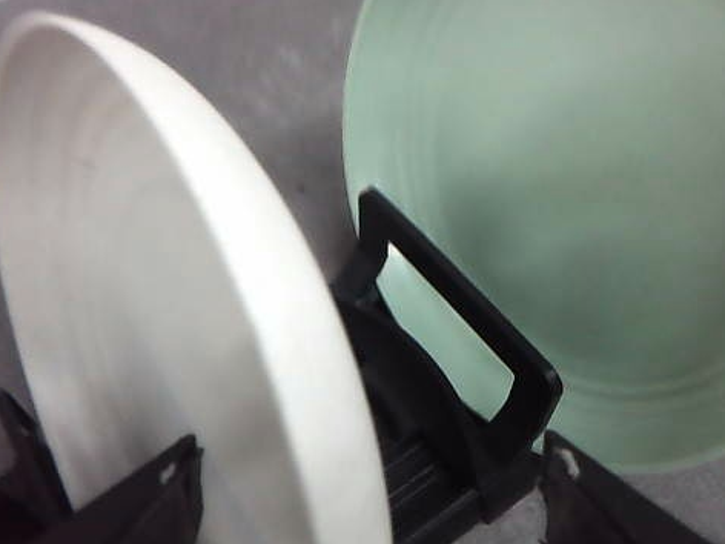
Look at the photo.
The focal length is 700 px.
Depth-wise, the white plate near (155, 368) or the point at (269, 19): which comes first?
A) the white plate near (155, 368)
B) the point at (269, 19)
A) the white plate near (155, 368)
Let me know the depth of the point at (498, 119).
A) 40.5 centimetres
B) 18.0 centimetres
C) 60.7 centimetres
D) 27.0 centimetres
D) 27.0 centimetres
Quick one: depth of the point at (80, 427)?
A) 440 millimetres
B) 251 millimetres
B) 251 millimetres
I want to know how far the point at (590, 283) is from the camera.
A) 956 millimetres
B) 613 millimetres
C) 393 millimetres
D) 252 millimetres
D) 252 millimetres
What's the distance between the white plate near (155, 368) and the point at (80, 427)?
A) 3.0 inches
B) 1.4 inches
A) 3.0 inches
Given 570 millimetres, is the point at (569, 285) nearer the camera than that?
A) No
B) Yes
B) Yes
